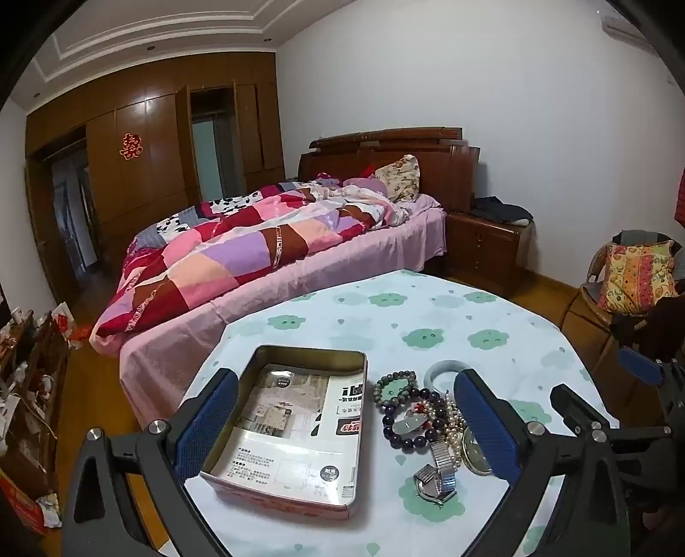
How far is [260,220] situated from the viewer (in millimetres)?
1227

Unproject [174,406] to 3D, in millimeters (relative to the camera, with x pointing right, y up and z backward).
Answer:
(-613, -399, -741)

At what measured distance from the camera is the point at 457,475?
204 millimetres

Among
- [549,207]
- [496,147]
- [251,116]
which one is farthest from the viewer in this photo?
[251,116]

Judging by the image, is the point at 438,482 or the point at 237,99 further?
the point at 237,99

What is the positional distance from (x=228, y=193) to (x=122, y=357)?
11.109 ft

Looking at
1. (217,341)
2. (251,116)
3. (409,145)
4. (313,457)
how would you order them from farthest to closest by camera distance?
(251,116)
(409,145)
(217,341)
(313,457)

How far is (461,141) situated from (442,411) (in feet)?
6.503

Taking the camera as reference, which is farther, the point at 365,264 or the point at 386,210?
the point at 386,210

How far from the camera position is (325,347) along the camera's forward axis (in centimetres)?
39.8

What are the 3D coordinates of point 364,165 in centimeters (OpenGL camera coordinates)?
(16.3, 113.3, -209.8)

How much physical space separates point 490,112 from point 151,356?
2321 millimetres

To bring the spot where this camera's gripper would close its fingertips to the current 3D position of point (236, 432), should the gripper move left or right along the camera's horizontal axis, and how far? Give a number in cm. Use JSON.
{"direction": "left", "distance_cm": 12.6}

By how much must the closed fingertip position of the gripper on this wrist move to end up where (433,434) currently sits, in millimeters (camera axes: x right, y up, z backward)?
(93, -110, -107)

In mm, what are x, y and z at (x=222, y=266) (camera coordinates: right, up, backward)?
(-446, 106, -884)

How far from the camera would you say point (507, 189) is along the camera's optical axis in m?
1.509

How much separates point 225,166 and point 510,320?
390.2 centimetres

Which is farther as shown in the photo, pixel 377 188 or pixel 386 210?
pixel 377 188

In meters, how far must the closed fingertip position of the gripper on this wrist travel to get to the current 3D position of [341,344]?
0.275

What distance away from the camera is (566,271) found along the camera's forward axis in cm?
137.7

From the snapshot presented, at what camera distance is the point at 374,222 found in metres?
1.381

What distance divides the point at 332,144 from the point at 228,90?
5.587 feet

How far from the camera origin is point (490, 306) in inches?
17.09

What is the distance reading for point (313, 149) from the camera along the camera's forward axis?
2854mm

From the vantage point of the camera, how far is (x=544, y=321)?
38.1 centimetres

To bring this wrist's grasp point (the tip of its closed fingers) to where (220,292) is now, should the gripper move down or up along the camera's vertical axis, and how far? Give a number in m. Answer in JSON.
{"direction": "up", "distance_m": 0.045}

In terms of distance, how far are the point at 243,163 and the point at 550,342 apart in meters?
3.536
